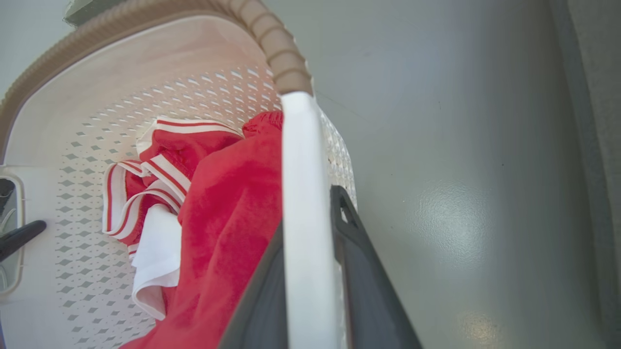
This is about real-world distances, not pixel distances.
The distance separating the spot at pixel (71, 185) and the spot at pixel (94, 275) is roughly 9 cm.
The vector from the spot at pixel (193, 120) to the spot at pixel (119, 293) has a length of 18 cm.
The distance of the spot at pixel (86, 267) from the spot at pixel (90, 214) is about 5 cm.
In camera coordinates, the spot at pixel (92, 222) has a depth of 22 cm.
